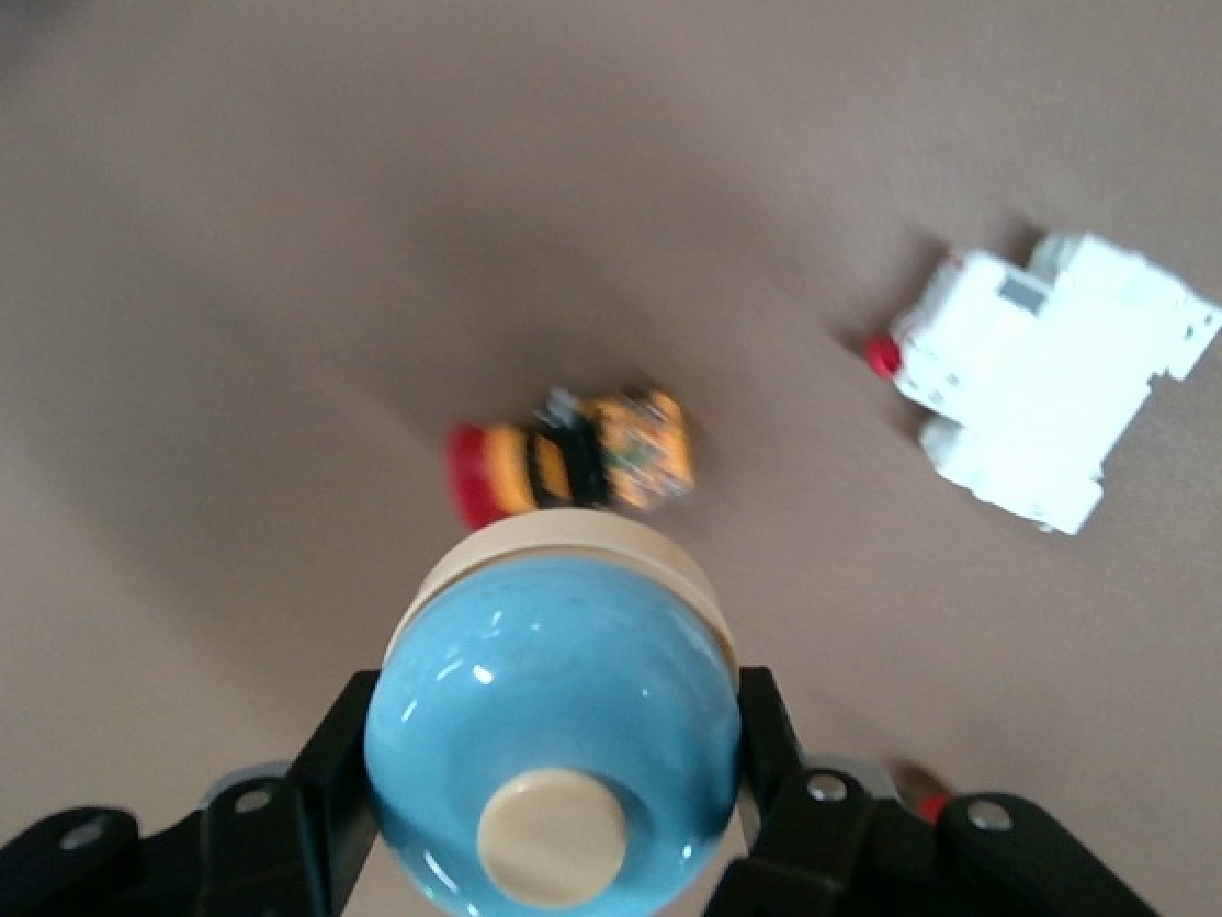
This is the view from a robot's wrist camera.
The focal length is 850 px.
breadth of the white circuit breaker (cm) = 6.6
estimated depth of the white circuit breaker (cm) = 23.4
